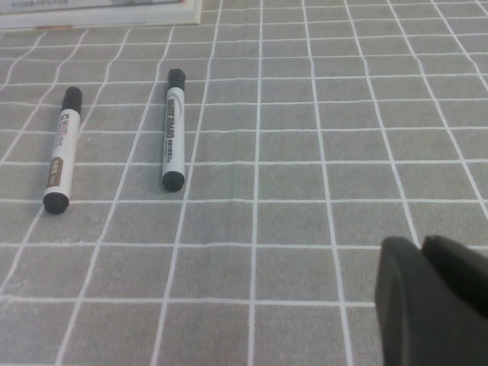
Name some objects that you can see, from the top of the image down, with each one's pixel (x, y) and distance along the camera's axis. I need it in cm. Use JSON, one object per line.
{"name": "white box", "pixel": [75, 13], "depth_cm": 52.8}
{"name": "whiteboard marker", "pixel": [173, 165], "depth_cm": 31.8}
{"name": "whiteboard marker", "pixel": [57, 192], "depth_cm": 30.7}

